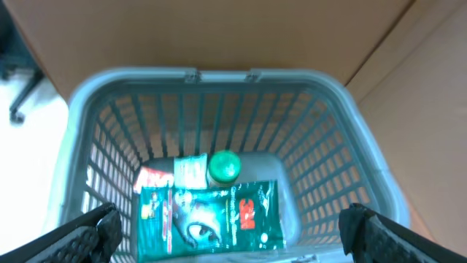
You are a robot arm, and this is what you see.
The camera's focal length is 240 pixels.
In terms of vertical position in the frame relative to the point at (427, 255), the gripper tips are further up.
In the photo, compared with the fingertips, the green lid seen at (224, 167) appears higher.
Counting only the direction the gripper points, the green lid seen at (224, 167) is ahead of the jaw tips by 32.7 centimeters.
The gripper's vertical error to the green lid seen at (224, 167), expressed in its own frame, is 20.2 centimeters down.
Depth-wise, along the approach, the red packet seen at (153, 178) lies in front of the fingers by 33.1 centimeters.
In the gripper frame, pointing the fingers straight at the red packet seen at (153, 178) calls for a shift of 16.9 centimeters left and 23.3 centimeters down.
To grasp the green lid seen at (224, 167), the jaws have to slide left.
